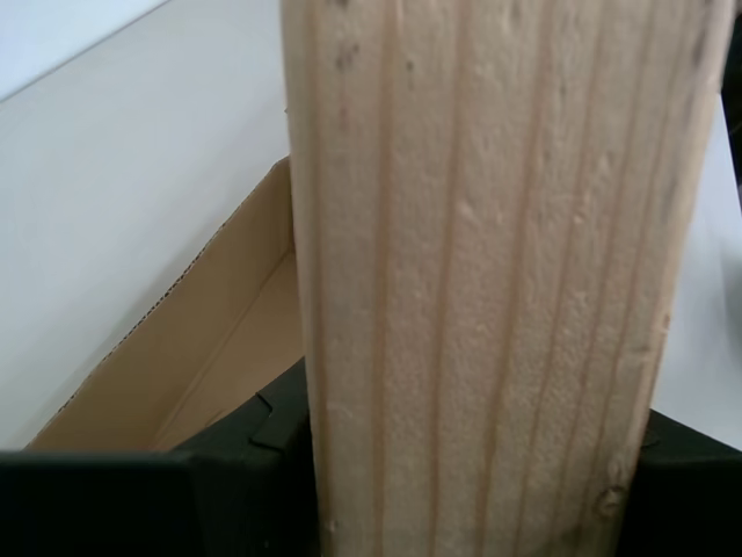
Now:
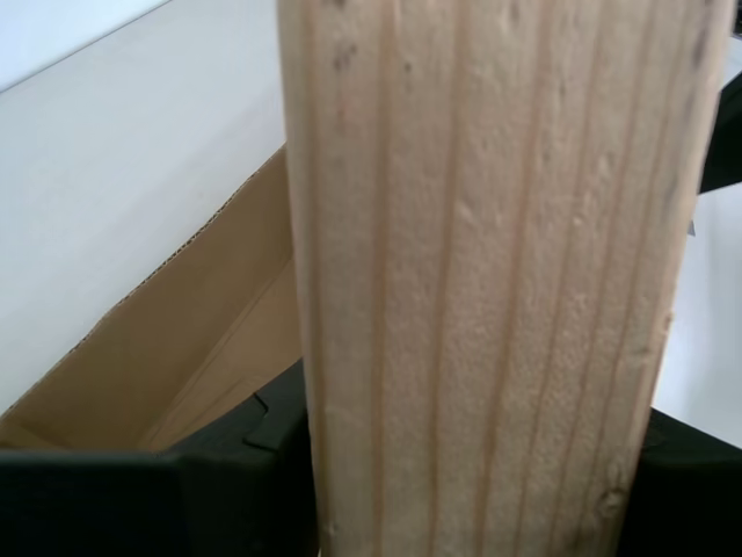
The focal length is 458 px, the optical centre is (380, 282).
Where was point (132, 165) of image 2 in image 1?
[101, 192]
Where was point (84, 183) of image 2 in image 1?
[52, 212]
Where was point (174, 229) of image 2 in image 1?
[146, 257]
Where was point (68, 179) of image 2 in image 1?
[36, 207]
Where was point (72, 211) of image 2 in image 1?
[41, 241]
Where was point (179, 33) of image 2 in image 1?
[144, 54]
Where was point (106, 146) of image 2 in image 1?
[73, 173]
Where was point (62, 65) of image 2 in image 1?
[24, 87]
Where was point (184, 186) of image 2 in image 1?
[155, 213]
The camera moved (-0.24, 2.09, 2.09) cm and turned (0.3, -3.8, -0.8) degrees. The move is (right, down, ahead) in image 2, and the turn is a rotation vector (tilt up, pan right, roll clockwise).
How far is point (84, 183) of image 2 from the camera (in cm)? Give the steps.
Same point in image 1: (52, 212)
Lens distortion: small
Corrected for the turn = (52, 212) rotated by (-0.3, 3.8, 0.8) degrees = (97, 213)
Parallax in y = 213 − 183 = 30 px
Pixels from centre = 213 − 282 = -69 px
Depth = (focal length × move down − pixels from centre × move ahead) / parallax = (458 × 2.09 − (-69) × 2.09) / 30 = (957.22 − (-144.21)) / 30 = 1101.43 / 30 = 36.7 cm
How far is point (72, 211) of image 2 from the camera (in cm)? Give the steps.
Same point in image 1: (41, 241)
Lens distortion: small
Corrected for the turn = (41, 241) rotated by (-0.3, 3.8, 0.8) degrees = (87, 241)
Parallax in y = 241 − 211 = 30 px
Pixels from centre = 241 − 282 = -41 px
Depth = (focal length × move down − pixels from centre × move ahead) / parallax = (458 × 2.09 − (-41) × 2.09) / 30 = (957.22 − (-85.69)) / 30 = 1042.91 / 30 = 34.8 cm
